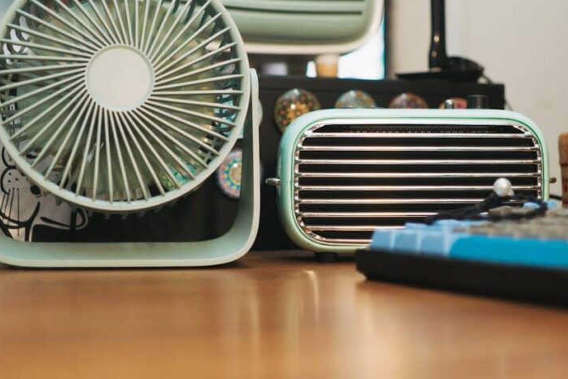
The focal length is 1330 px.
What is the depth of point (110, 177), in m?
0.891
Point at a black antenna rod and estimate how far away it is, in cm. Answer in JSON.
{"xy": [436, 0], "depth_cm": 120.2}
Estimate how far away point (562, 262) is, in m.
0.676
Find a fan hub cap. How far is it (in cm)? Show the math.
Pixel: (120, 77)
Edges: (88, 66), (152, 90)
Apparent size = sqrt((152 - 88)**2 + (90 - 66)**2) = 68 px
Actual size ~ 4.6 cm
Distance = focal length * actual size / apparent size = 1330 * 4.6 / 68 = 90.0 cm
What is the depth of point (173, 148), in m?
0.912
